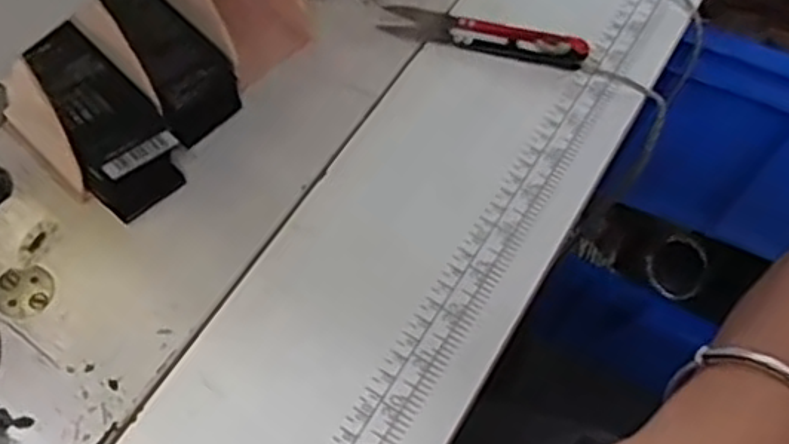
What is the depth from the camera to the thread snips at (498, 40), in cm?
46.6
